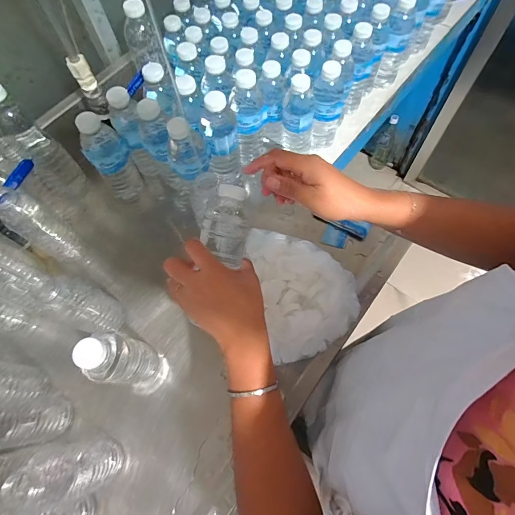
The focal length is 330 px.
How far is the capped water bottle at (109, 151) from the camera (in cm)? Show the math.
Opposite edges: (77, 114), (141, 195)
True size: about 17.0 cm
Apparent size = sqrt((141 - 77)^2 + (195 - 114)^2) = 103 px
Depth = focal length * true size / apparent size = 330 * 17.0 / 103 = 54.5 cm
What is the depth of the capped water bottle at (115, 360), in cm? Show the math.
Opposite edges: (72, 348), (170, 374)
True size: about 12.9 cm
Apparent size = sqrt((170 - 72)^2 + (374 - 348)^2) = 101 px
Depth = focal length * true size / apparent size = 330 * 12.9 / 101 = 42.1 cm
